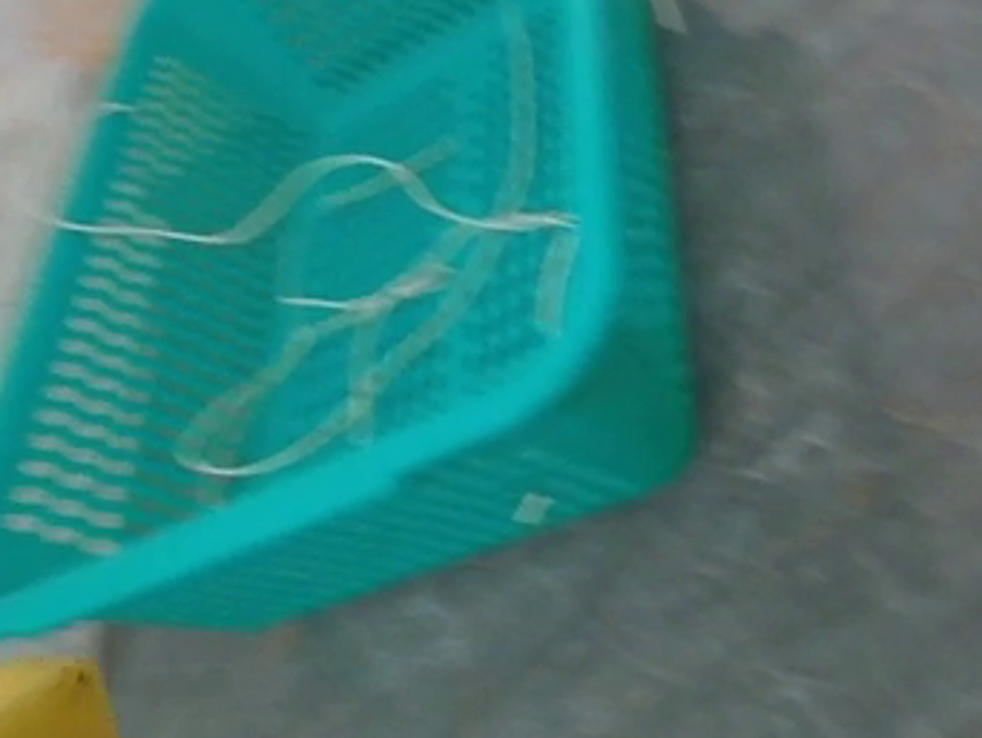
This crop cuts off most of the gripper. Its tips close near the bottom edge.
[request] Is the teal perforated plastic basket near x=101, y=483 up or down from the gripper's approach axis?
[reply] down
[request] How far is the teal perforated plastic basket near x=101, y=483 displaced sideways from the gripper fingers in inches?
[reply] left: 7 inches
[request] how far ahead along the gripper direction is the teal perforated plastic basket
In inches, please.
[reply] 10 inches
